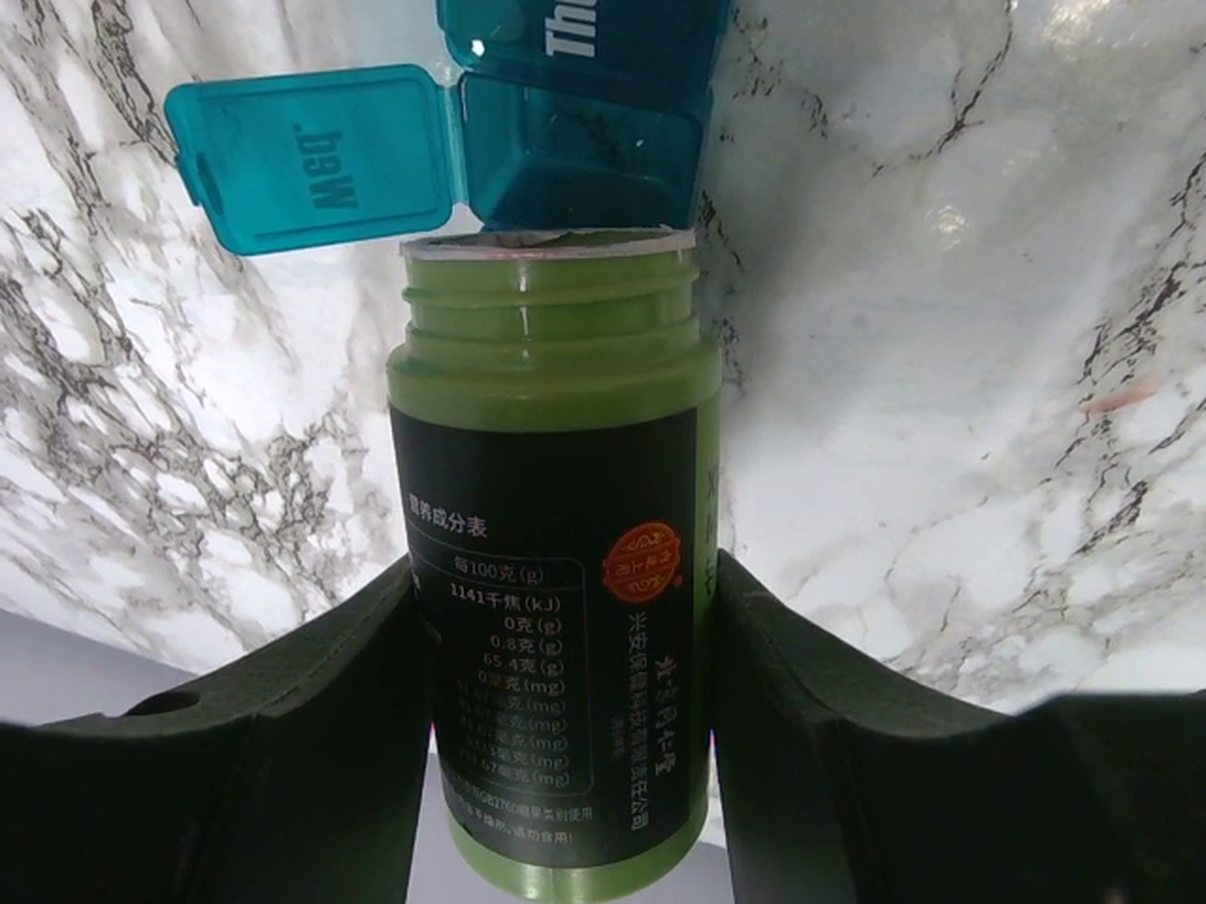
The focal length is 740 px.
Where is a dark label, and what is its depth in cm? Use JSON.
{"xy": [556, 469], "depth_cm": 9.3}
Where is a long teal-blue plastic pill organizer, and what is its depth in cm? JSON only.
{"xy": [586, 130], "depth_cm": 11.1}
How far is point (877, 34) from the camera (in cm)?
11.0
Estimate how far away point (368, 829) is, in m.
0.09
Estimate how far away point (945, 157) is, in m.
0.12
